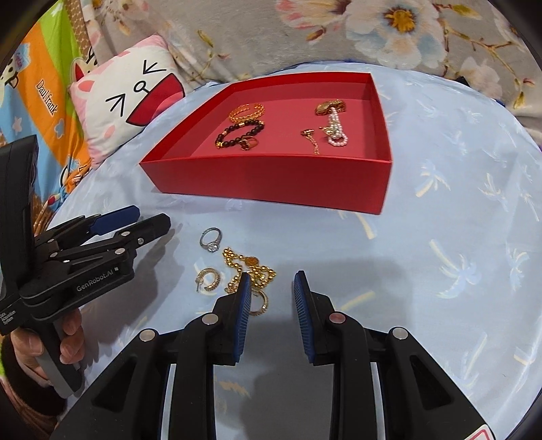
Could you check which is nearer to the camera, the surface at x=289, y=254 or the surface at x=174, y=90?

It looks like the surface at x=289, y=254 is nearer.

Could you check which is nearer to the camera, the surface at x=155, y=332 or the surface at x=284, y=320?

It looks like the surface at x=155, y=332 is nearer.

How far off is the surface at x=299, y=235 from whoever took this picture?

That's 151 mm.

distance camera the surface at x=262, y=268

That's 141 mm.

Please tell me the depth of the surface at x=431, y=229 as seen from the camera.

Somewhere near 125 mm.

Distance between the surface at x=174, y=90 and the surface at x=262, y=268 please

About 573 mm apart.

